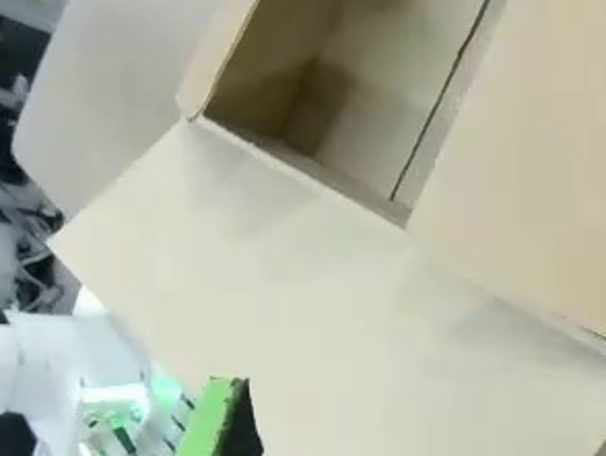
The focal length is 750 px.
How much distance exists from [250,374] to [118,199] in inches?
6.61

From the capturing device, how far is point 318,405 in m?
0.344

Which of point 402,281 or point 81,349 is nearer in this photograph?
point 402,281

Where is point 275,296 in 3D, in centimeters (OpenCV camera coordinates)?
(-1.5, 3.5, 38.7)

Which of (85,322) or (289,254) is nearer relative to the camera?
(289,254)

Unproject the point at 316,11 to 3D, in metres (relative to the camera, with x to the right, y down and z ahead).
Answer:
(0.007, -0.158, 0.532)

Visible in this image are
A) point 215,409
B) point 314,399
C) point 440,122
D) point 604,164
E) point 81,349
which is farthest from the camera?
point 81,349

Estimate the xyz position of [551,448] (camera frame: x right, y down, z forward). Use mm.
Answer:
(98, 91, 283)

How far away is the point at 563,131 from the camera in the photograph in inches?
11.09

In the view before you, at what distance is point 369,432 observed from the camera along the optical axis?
1.066 feet

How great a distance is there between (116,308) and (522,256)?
24.0 centimetres

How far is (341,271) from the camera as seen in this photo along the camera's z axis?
0.376 metres

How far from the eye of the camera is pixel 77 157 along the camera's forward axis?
76.6 centimetres

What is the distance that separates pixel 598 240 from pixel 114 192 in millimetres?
316

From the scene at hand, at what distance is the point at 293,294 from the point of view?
38.2cm

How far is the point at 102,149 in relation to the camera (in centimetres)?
73.5

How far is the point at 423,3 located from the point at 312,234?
0.200 m

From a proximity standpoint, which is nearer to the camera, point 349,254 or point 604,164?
point 604,164

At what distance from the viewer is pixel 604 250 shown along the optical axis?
27.5 cm

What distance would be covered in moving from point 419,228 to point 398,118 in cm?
20.5

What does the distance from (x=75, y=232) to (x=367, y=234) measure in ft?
0.665

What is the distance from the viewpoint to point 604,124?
10.83 inches

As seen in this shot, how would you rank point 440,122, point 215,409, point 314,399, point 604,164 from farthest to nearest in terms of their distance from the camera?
point 440,122, point 314,399, point 604,164, point 215,409
